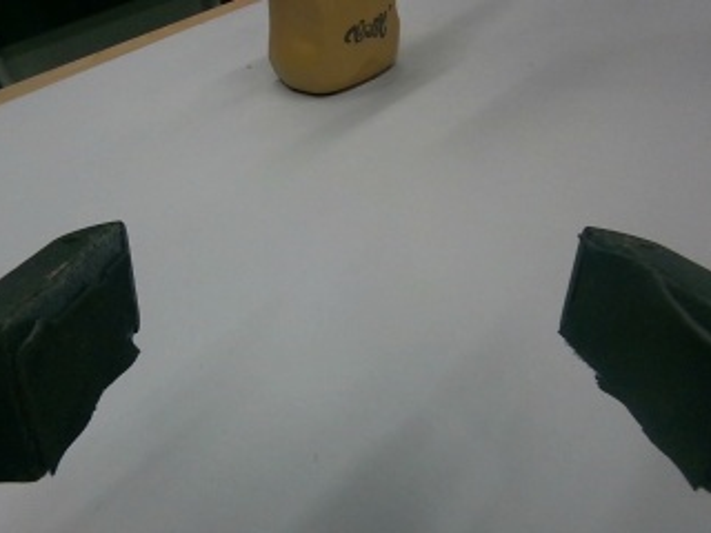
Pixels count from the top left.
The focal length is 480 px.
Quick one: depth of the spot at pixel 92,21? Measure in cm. about 149.2 cm
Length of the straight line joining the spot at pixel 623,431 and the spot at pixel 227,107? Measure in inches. about 10.6 in
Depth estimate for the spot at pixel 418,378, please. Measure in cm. about 15.3 cm
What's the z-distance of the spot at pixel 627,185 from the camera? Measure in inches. about 8.6 in
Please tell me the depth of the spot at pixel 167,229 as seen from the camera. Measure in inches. about 8.4 in
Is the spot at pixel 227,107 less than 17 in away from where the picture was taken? yep
